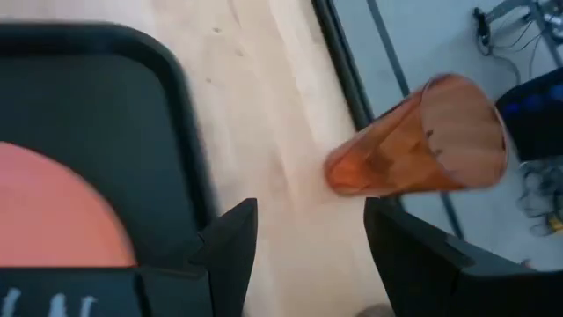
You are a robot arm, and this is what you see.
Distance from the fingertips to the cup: 13.4 cm.
